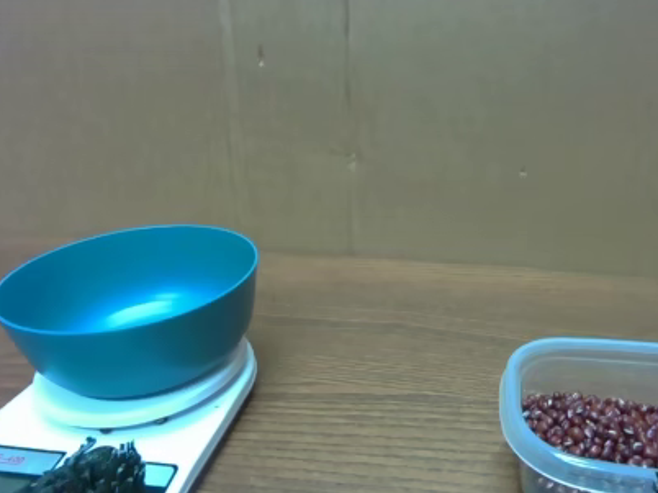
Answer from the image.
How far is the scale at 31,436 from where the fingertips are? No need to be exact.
~34 cm.
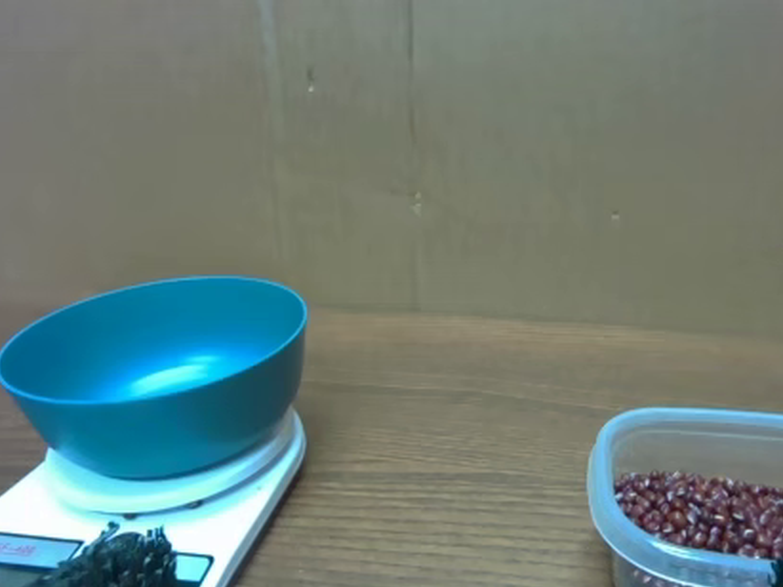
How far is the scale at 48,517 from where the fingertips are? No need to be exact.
~34 cm.
